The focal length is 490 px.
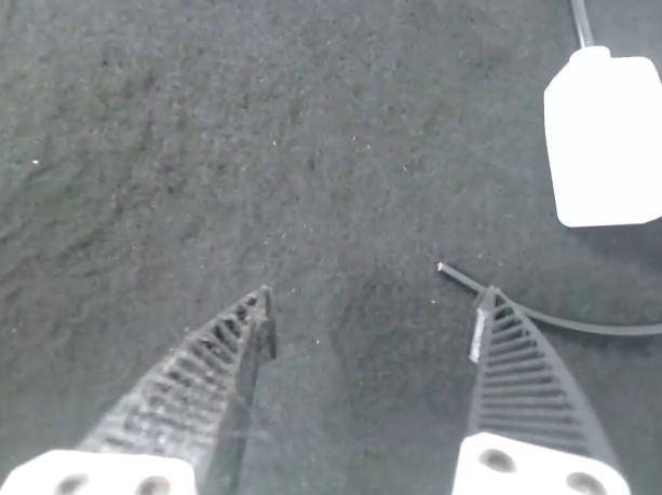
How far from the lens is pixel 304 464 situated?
0.484 feet

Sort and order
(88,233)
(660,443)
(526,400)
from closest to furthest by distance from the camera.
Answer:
(526,400), (660,443), (88,233)

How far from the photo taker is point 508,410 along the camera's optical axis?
0.297 feet

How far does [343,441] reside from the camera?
0.148 meters

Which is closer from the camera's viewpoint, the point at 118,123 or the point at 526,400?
the point at 526,400

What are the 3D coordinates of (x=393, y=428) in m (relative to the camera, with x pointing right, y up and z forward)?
(0.019, -0.054, 0.148)

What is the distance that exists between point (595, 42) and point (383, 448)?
0.491ft

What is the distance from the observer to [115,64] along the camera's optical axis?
175 mm

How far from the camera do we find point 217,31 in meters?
0.175

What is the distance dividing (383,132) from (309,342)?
7.4cm

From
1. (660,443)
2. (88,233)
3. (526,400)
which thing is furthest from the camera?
(88,233)

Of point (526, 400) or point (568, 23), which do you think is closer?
point (526, 400)

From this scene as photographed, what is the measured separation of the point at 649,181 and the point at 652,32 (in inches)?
2.53

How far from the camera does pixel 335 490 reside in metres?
0.146

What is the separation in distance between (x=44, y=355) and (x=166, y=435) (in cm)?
10.0

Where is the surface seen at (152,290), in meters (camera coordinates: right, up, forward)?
(-0.058, -0.014, 0.160)

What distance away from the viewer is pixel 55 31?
180 mm

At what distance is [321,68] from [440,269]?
0.080 m

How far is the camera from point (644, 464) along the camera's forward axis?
5.61 inches

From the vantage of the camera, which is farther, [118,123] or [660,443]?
[118,123]

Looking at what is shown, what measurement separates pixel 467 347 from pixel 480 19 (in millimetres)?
112

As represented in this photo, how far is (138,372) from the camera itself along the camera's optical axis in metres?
0.156

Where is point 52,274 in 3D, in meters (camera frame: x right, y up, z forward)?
(-0.093, -0.009, 0.163)
